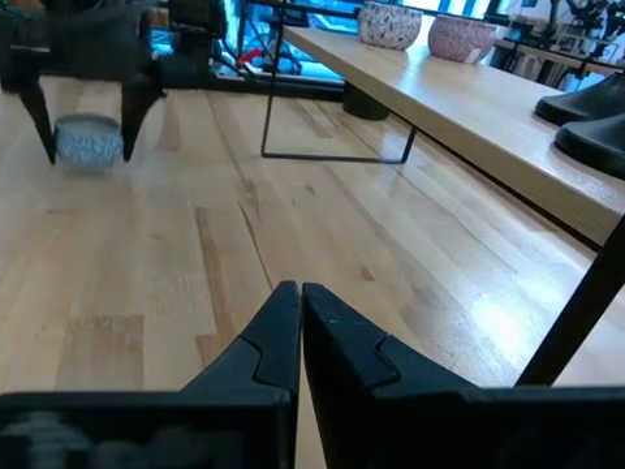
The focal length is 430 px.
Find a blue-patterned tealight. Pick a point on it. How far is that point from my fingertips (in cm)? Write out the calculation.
Where the fingertips would meet: at (309, 306), depth: about 10.9 cm
Blue-patterned tealight: at (90, 142), depth: about 37.6 cm
Forward = object depth - fingertip depth = 37.6 - 10.9 = 26.7 cm
Right of the fingertips: about -16.8 cm
Down from the fingertips: about -9.9 cm
Straight-line distance = sqrt(forward^2 + right^2 + down^2) = sqrt(26.7^2 + (-16.8)^2 + (-9.9)^2) = 33.1 cm
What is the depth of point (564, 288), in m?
0.362
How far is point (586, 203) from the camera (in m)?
0.139
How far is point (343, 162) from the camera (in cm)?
54.0
